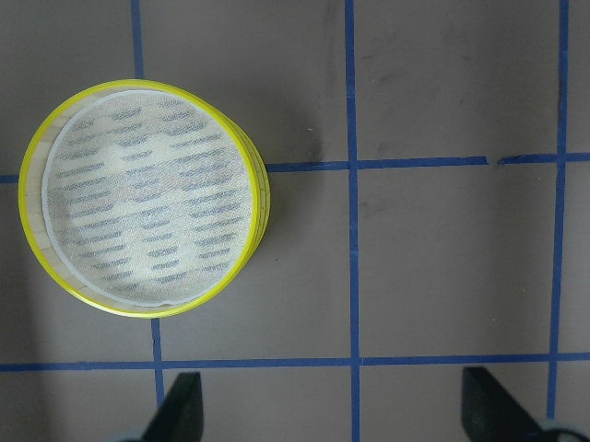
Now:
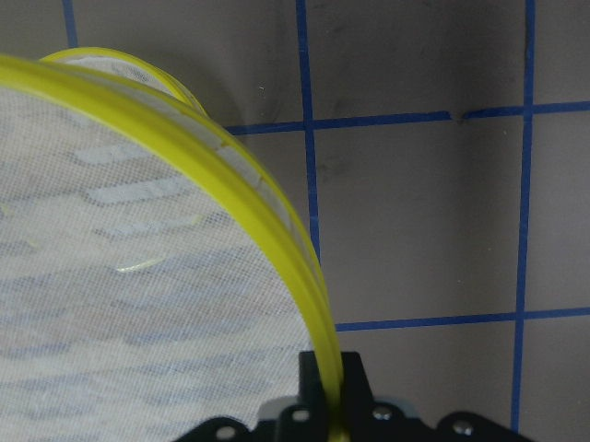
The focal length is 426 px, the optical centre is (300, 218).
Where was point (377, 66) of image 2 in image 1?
[419, 113]
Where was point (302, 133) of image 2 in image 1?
[346, 171]
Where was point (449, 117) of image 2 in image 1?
[486, 162]
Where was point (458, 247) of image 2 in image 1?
[493, 286]
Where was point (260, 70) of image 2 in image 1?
[310, 113]
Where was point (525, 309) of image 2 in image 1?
[559, 351]
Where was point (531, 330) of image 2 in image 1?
[564, 371]
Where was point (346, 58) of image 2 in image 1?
[390, 105]
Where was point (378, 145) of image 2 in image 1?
[418, 185]
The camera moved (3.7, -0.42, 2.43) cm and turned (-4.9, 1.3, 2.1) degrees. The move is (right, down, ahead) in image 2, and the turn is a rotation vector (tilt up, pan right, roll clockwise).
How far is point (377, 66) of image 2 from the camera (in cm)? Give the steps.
In image 1: (419, 113)
Lens distortion: small
With the camera's turn undone = (419, 113) rotated by (4.9, -1.3, -2.1) degrees = (407, 70)
Shift in x = 407 − 377 = 30 px
Pixels from centre = 407 − 300 = 107 px
Depth = (focal length × move right − pixels from centre × move ahead) ÷ shift = (426 × 3.7 − 107 × 2.43) ÷ 30 = (1576.2 − 260.01) ÷ 30 = 1316.19 ÷ 30 = 43.9 cm
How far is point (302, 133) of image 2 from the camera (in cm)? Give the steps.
In image 1: (346, 171)
Lens distortion: small
With the camera's turn undone = (346, 171) rotated by (4.9, -1.3, -2.1) degrees = (334, 132)
Shift in x = 334 − 302 = 32 px
Pixels from centre = 334 − 300 = 34 px
Depth = (focal length × move right − pixels from centre × move ahead) ÷ shift = (426 × 3.7 − 34 × 2.43) ÷ 32 = (1576.2 − 82.62) ÷ 32 = 1493.58 ÷ 32 = 46.7 cm
